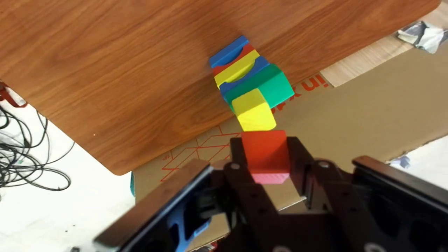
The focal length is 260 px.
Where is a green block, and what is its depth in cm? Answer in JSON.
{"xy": [270, 79], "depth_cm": 24.6}
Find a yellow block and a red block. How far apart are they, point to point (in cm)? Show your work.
Yellow block: pixel (251, 106), depth ≈ 23.0 cm
Red block: pixel (265, 144), depth ≈ 16.4 cm
Offset in the image plane ≈ 3.0 cm
Depth offset = 23.0 - 16.4 = 6.6 cm
Straight-line distance = sqrt(offset in the image plane^2 + depth offset^2) = sqrt(3.0^2 + 6.6^2) = 7.2 cm
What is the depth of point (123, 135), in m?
0.423
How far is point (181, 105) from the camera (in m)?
0.408
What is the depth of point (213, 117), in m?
0.434
